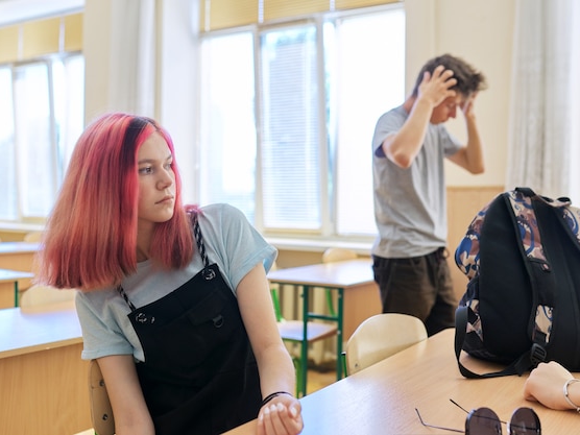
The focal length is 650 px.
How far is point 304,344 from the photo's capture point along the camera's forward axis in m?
3.26

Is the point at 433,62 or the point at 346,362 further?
the point at 433,62

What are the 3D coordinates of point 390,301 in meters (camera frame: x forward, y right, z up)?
(2.37, 0.37, -0.31)

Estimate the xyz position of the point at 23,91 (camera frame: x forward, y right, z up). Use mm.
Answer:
(7128, -2939, 1392)

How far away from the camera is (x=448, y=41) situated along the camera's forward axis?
4076 mm

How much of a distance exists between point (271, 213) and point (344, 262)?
3.96ft

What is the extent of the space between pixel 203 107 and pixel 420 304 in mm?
3700

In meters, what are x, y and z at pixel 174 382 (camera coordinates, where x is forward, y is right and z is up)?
(1.39, -0.25, -0.35)

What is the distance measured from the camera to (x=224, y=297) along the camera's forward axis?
1.38 metres

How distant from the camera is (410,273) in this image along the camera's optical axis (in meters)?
2.34

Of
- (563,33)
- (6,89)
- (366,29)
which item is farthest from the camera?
(6,89)

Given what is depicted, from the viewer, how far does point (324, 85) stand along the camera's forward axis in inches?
190

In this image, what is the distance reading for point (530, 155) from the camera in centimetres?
362

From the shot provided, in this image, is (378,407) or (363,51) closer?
(378,407)

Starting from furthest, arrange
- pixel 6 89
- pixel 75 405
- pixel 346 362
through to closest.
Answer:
pixel 6 89, pixel 75 405, pixel 346 362

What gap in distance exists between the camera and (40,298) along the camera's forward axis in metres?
2.63

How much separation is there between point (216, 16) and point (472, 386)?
4678 mm

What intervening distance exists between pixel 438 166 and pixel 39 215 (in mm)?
5562

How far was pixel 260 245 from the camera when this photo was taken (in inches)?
55.8

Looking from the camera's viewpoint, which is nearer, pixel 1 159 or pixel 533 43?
pixel 533 43

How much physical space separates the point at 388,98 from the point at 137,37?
2204 mm

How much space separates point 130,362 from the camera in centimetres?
138

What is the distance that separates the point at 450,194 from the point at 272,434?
3.11 metres
